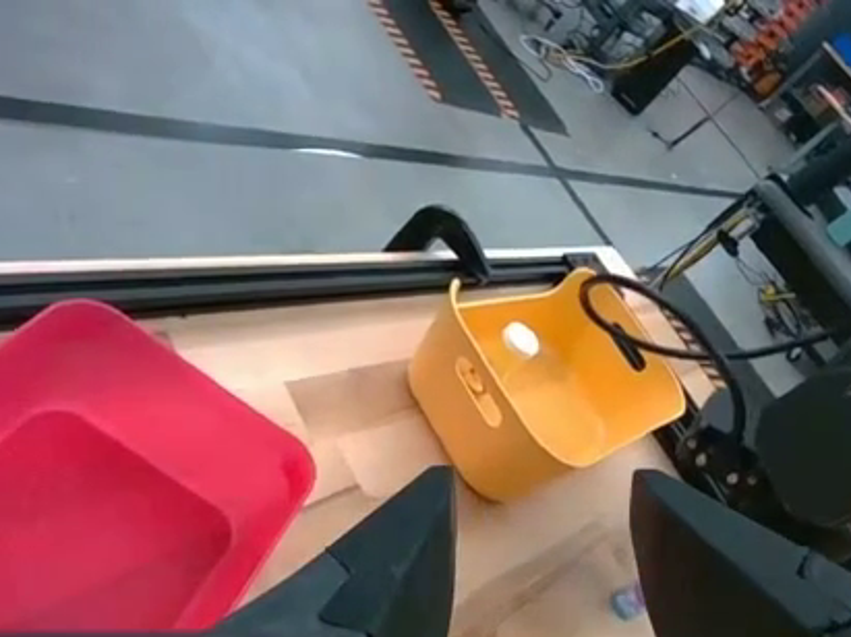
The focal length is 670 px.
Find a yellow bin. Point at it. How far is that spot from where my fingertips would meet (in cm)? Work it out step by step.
Where the fingertips would meet: pixel (548, 496), depth: about 11.0 cm
Yellow bin: pixel (574, 410), depth: about 55.8 cm
Ahead = object depth - fingertip depth = 55.8 - 11.0 = 44.8 cm
Right of the fingertips: about 6.3 cm
Down from the fingertips: about 0.7 cm
Total distance = sqrt(ahead^2 + right^2 + down^2) = sqrt(44.8^2 + 6.3^2 + 0.7^2) = 45.2 cm
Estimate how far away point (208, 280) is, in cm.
38.6
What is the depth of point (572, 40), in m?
4.004
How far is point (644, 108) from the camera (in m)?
4.415
